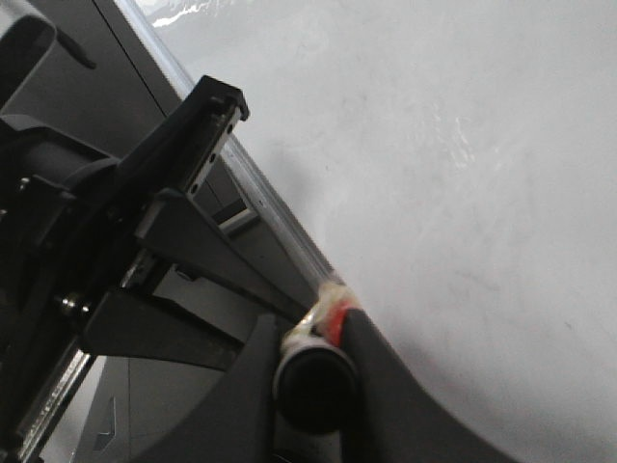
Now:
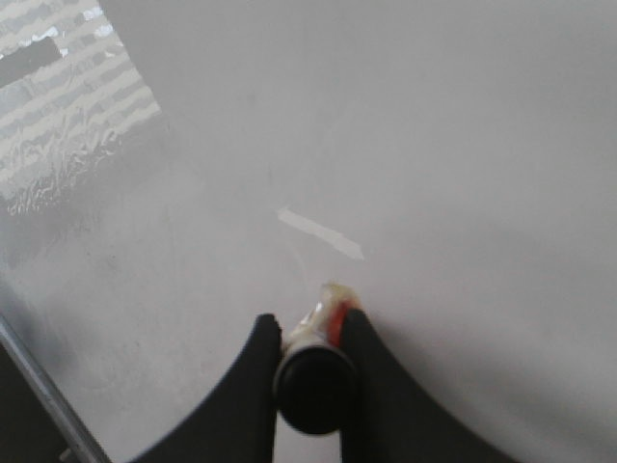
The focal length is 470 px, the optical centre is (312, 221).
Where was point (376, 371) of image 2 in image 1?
on the gripper
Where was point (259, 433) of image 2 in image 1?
on the gripper
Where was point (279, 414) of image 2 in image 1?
on the gripper
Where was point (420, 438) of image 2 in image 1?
on the gripper
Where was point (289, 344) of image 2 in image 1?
on the gripper
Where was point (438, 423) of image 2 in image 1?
on the gripper
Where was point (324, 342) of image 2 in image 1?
on the gripper
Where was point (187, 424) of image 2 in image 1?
on the gripper
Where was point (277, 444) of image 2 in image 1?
on the gripper
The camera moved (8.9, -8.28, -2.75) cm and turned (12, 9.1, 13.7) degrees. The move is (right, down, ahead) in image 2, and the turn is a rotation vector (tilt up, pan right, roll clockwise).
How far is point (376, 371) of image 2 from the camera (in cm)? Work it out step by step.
Same point in image 1: it moves with the camera, so can't triangulate
Estimated depth: about 8.5 cm
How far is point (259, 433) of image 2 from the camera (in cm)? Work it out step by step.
Same point in image 1: it moves with the camera, so can't triangulate
Estimated depth: about 6.8 cm
